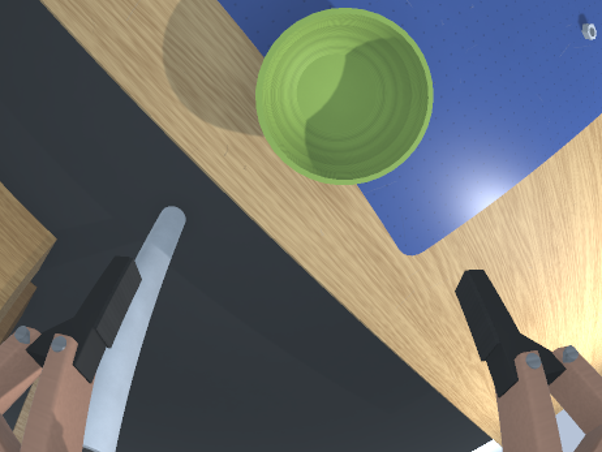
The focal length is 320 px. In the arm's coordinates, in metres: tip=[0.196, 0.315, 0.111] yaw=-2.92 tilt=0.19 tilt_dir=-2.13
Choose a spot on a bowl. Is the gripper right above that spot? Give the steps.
Bowl: at (344, 97)
Spot straight below the gripper: (277, 163)
Gap right in the image ≈ 0.036 m
Gap up in the image ≈ 0.041 m
Image right, in the arm's axes = (cos(yaw), sin(yaw)) = (cos(-2.92), sin(-2.92)) = (-0.976, -0.220)
Image up, in the arm's axes = (-sin(yaw), cos(yaw)) = (0.220, -0.976)
Move = gap right * image right + gap up * image up = 0.036 * (-0.976, -0.220) + 0.041 * (0.220, -0.976) = (-0.026, -0.048) m
Target = tip + move = (0.196, 0.315) + (-0.026, -0.048) = (0.170, 0.267) m
Distance to move = sqrt((-0.026)^2 + (-0.048)^2) = 0.055 m
Lined up (within 0.02 m)? 0.055 >= 0.02, so no
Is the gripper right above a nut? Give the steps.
Nut: at (589, 31)
Spot straight below the gripper: (277, 163)
Gap right in the image ≈ 0.238 m
Gap up in the image ≈ 0.132 m
Image right, in the arm's axes = (cos(yaw), sin(yaw)) = (cos(-2.92), sin(-2.92)) = (-0.976, -0.220)
Image up, in the arm's axes = (-sin(yaw), cos(yaw)) = (0.220, -0.976)
Move = gap right * image right + gap up * image up = 0.238 * (-0.976, -0.220) + 0.132 * (0.220, -0.976) = (-0.203, -0.181) m
Target = tip + move = (0.196, 0.315) + (-0.203, -0.181) = (-0.007, 0.134) m
Distance to move = sqrt((-0.203)^2 + (-0.181)^2) = 0.272 m
Lined up (within 0.02 m)? 0.272 >= 0.02, so no
